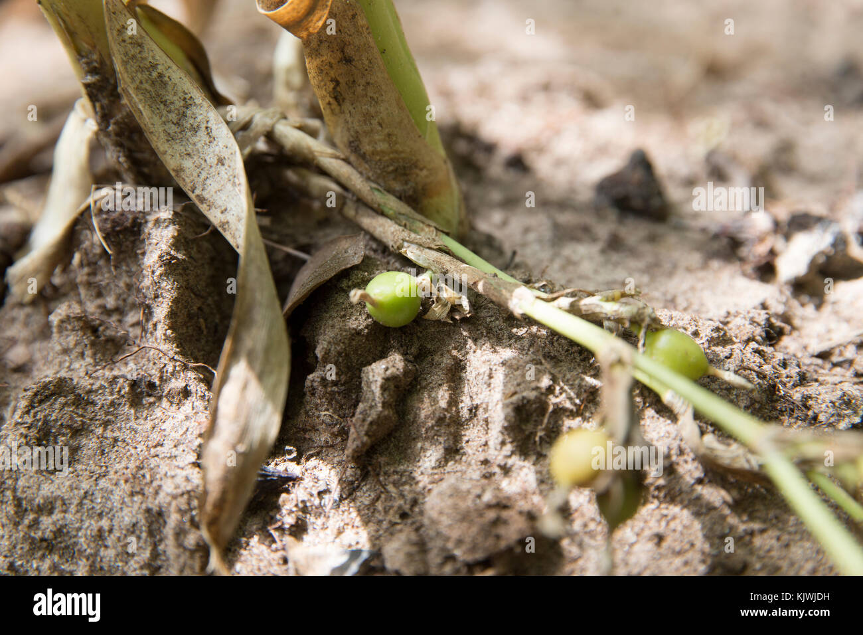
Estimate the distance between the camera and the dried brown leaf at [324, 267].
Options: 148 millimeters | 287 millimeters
148 millimeters
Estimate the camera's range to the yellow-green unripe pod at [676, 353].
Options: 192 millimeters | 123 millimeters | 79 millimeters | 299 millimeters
123 millimeters
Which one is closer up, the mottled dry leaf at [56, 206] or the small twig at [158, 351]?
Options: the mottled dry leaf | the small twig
the small twig
